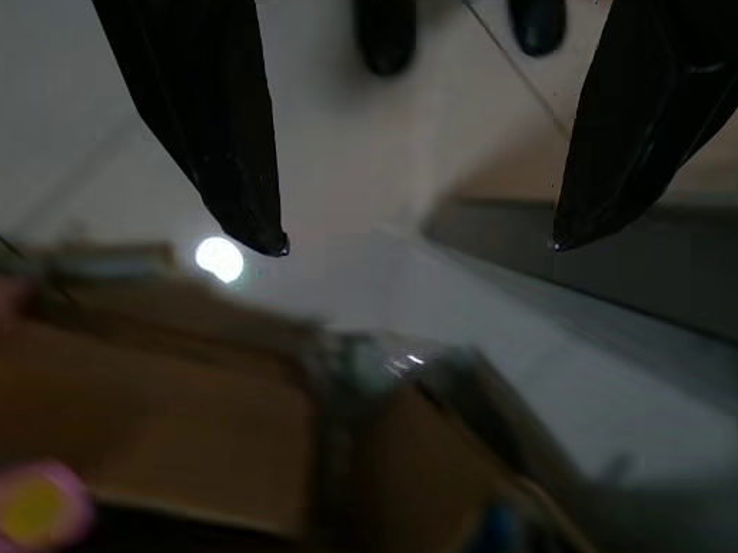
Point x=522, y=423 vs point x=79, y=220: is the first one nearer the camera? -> No
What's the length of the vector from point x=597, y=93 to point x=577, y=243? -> Roughly 0.029 meters in a straight line.
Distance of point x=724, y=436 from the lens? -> Roughly 0.847 meters from the viewpoint.
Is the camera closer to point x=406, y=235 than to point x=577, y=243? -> No
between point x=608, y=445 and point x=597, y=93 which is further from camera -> point x=608, y=445
